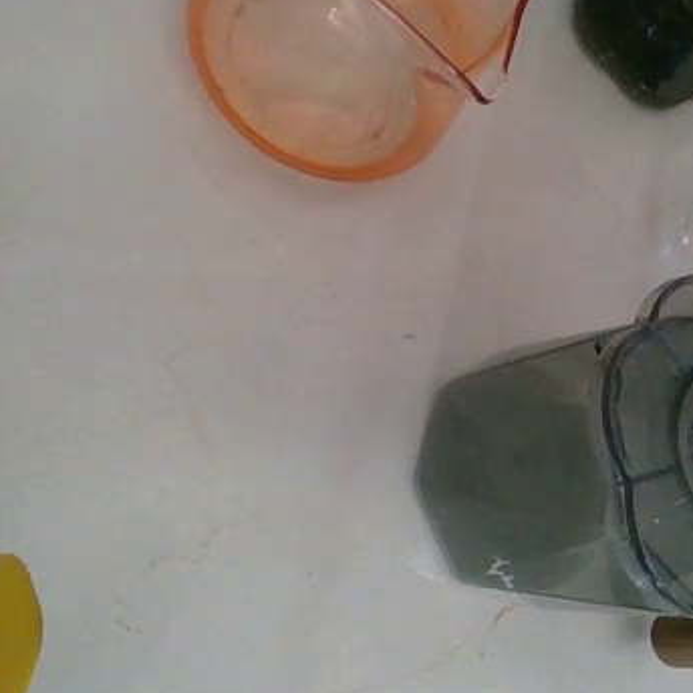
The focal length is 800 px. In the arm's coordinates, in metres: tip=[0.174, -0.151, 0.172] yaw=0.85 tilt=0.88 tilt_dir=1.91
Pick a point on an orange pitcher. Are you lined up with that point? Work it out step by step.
Orange pitcher: at (293, 15)
Where the gripper would land if lowered straight down: (148, 563)
Gap right in the image ≈ 0.035 m
Gap up in the image ≈ 0.195 m
Image right, in the arm's axes = (cos(yaw), sin(yaw)) = (cos(0.85), sin(0.85)) = (0.660, 0.751)
Image up, in the arm's axes = (-sin(yaw), cos(yaw)) = (-0.751, 0.660)
Move = gap right × image right + gap up × image up = 0.035 × (0.660, 0.751) + 0.195 × (-0.751, 0.660) = (-0.123, 0.155) m
Goal = tip + move = (0.174, -0.151) + (-0.123, 0.155) = (0.051, 0.004) m
Distance to move = √((-0.123)² + 0.155²) = 0.198 m
Lined up (within 0.02 m)? 0.198 ≥ 0.02, so no
